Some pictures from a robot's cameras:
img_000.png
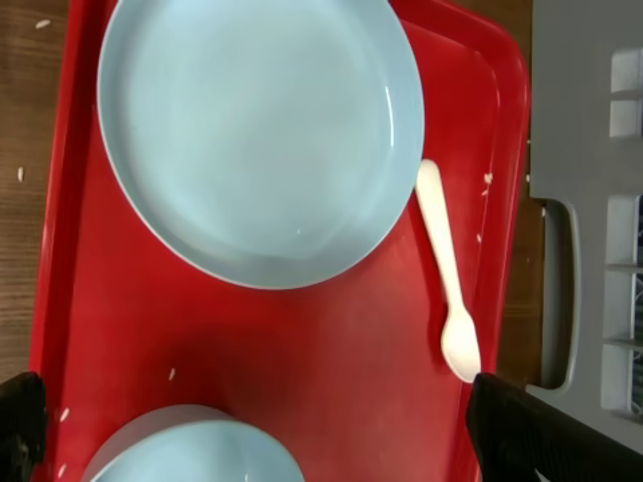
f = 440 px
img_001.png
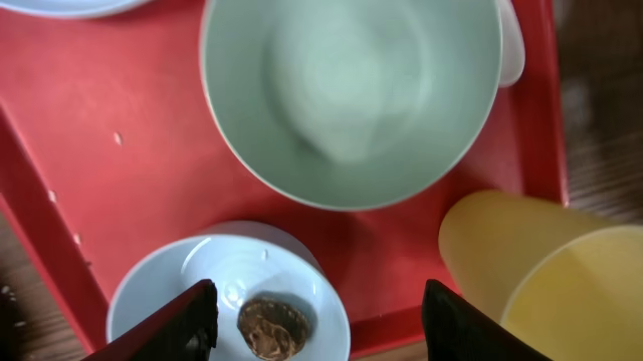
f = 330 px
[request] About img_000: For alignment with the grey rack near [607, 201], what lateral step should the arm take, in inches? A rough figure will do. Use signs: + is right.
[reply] 9
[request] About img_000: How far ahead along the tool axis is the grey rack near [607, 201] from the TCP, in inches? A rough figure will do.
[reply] 8
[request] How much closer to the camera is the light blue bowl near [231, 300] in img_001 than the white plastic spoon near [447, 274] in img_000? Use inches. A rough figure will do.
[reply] 4
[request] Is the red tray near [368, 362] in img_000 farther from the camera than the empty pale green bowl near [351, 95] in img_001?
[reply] yes
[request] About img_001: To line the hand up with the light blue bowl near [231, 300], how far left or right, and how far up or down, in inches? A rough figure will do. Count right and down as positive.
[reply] [-2, 3]
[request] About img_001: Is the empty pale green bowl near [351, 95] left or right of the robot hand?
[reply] right
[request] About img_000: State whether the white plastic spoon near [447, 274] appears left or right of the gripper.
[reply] right
